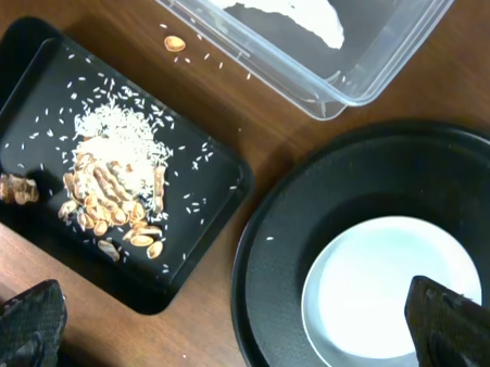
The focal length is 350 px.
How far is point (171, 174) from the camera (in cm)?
37.5
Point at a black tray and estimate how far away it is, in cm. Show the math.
Pixel: (38, 61)
Opposite edges: (38, 245), (141, 90)
Size in the image = sqrt((141 - 38)^2 + (245 - 90)^2) = 186 px
Actual size: about 19.0 cm
Distance = focal length * actual size / size in the image = 350 * 19.0 / 186 = 35.8 cm
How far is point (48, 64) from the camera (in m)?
0.365
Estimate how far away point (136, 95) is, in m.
0.366
